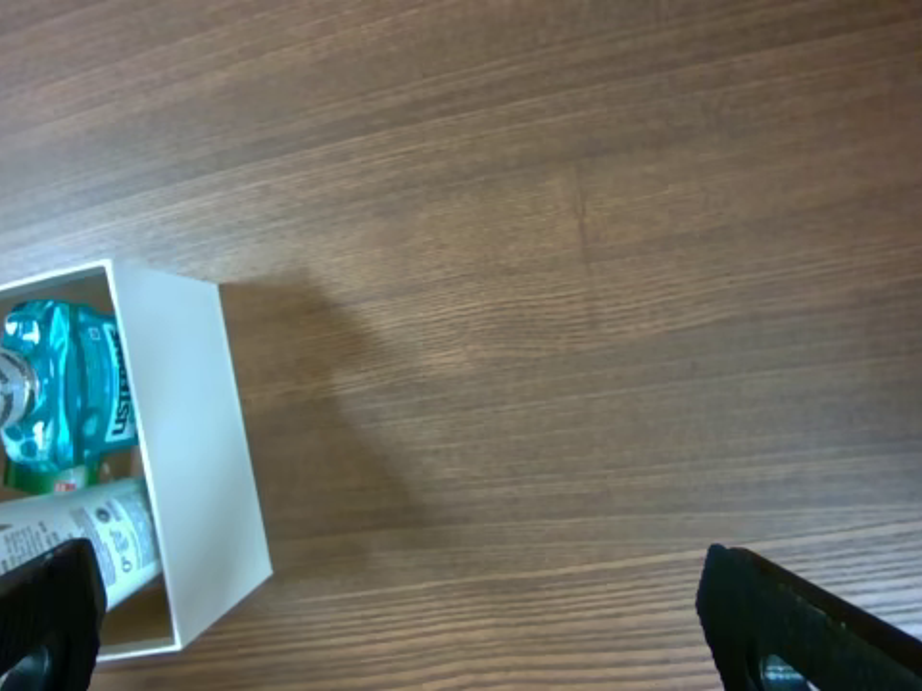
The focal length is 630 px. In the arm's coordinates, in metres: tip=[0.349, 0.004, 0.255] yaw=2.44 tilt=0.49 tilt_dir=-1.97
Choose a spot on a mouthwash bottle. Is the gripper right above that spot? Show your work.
Mouthwash bottle: at (35, 386)
Spot straight below the gripper: (491, 421)
Offset right in the picture ≈ -0.178 m
Offset up in the picture ≈ 0.022 m
Picture right, in the arm's axes = (cos(yaw), sin(yaw)) = (cos(2.44), sin(2.44)) = (-0.764, 0.645)
Picture up, in the arm's axes = (-sin(yaw), cos(yaw)) = (-0.645, -0.764)
Move = offset right × picture right + offset up × picture up = -0.178 × (-0.764, 0.645) + 0.022 × (-0.645, -0.764) = (0.122, -0.132) m
New position = tip + move = (0.349, 0.004) + (0.122, -0.132) = (0.471, -0.128) m
Distance to move = √(0.122² + (-0.132)²) = 0.180 m
Lined up (within 0.02 m)? 0.180 ≥ 0.02, so no
